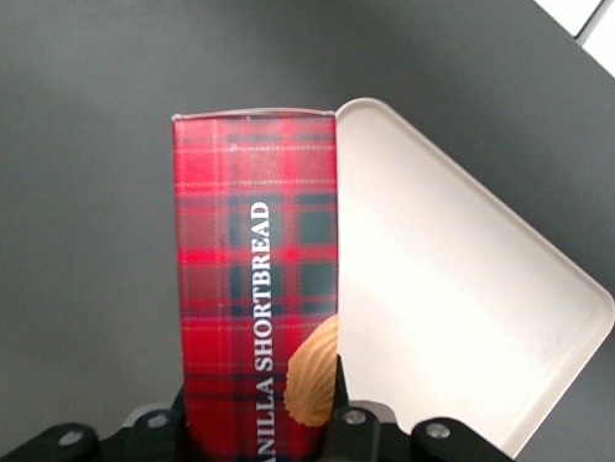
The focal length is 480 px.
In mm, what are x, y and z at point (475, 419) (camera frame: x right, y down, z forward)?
(181, 203, 523)

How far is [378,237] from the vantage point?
0.48 meters

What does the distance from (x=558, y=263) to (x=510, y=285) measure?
0.06 m

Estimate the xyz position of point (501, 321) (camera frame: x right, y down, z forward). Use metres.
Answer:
(0.205, 0.095, 0.512)

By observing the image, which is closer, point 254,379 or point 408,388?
point 254,379

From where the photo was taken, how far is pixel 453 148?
478 millimetres

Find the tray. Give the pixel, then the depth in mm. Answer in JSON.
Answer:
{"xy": [444, 289], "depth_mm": 496}

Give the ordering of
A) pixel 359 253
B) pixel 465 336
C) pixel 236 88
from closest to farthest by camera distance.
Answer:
pixel 236 88 < pixel 359 253 < pixel 465 336

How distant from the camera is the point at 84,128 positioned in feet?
1.37

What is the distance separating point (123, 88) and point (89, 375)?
26.8 cm

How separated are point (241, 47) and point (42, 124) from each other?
18.8cm

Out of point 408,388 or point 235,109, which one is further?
point 408,388

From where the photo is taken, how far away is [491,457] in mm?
100

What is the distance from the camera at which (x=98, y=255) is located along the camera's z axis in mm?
436

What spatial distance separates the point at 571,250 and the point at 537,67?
19.5 cm

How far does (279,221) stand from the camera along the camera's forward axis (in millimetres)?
117

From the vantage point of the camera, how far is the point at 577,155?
50.2cm

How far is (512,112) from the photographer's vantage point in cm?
48.4

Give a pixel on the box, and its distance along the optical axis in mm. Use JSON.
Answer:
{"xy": [256, 301], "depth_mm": 118}
